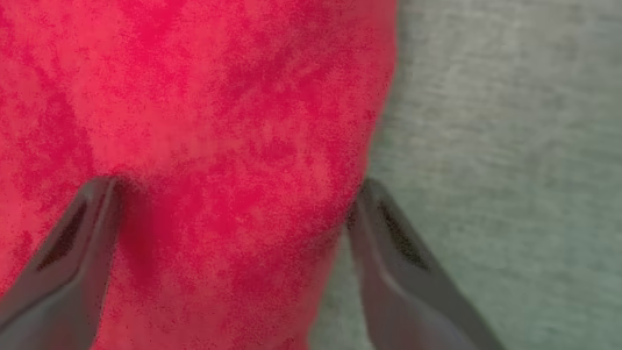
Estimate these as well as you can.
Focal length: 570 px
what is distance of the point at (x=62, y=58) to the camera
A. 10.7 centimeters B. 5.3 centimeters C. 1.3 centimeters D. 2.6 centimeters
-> A.
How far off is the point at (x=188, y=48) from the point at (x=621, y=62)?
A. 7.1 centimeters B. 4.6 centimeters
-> A.
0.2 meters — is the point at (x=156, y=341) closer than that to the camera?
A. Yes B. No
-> A.
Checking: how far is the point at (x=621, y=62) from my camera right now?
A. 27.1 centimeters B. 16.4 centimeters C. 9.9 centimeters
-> C.
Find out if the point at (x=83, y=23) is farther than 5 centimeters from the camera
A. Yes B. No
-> A.
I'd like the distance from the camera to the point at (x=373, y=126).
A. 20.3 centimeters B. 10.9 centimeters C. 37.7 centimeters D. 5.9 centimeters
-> B.
